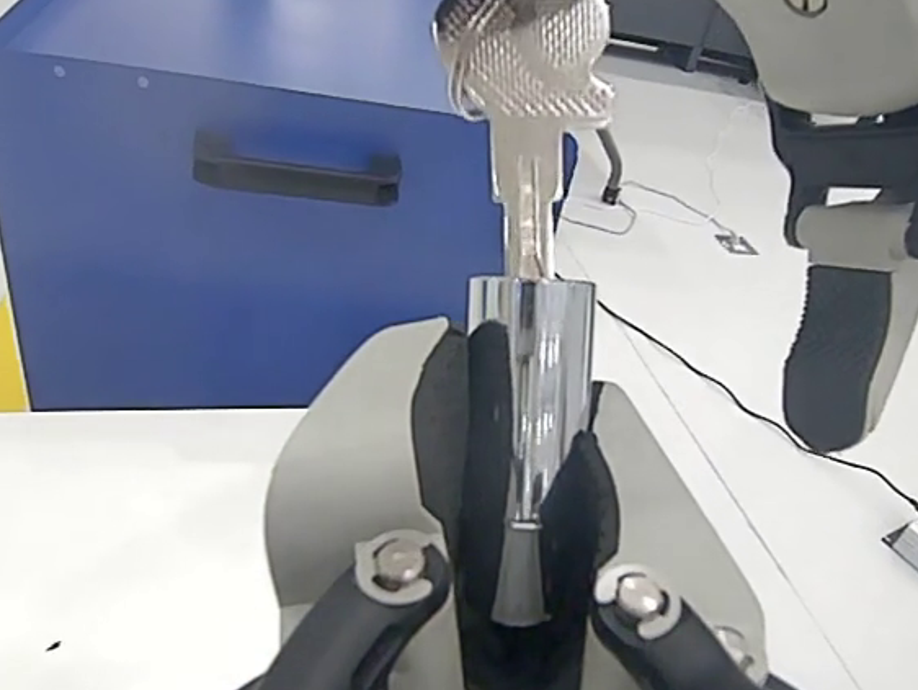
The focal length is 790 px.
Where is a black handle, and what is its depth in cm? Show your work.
Pixel: (216, 167)
Opposite edges: (194, 158), (400, 183)
Size in the image = √((400 − 194)² + (183 − 158)²) = 208 px
True size ≈ 13.8 cm
Depth = focal length × true size / size in the image = 790 × 13.8 / 208 = 52.4 cm
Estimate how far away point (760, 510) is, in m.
1.61
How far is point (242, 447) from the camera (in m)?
0.55
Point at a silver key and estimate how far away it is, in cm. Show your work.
Pixel: (521, 23)
Opposite edges: (461, 109), (609, 104)
Size in the image = √((609 − 461)² + (109 − 104)²) = 148 px
True size ≈ 2.2 cm
Depth = focal length × true size / size in the image = 790 × 2.2 / 148 = 11.7 cm
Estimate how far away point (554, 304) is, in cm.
11.2
